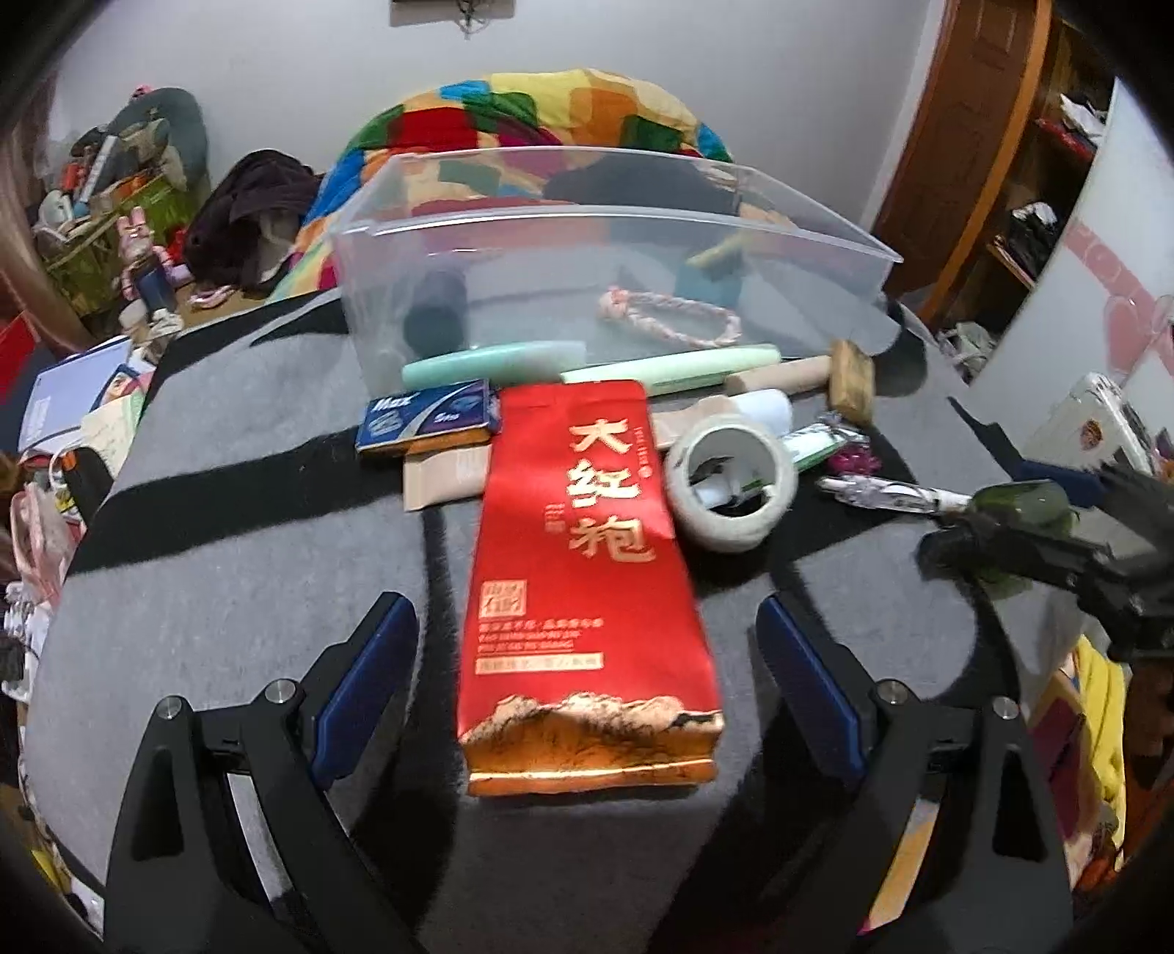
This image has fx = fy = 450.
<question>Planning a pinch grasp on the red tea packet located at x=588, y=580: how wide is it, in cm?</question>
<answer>About 5.4 cm</answer>
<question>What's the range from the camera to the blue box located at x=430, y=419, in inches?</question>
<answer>About 5.7 in</answer>
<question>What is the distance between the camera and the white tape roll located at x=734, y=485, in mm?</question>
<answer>About 140 mm</answer>
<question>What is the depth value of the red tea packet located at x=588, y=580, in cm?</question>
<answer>About 10.6 cm</answer>
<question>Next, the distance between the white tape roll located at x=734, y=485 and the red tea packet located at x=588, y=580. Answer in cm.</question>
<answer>About 6.2 cm</answer>
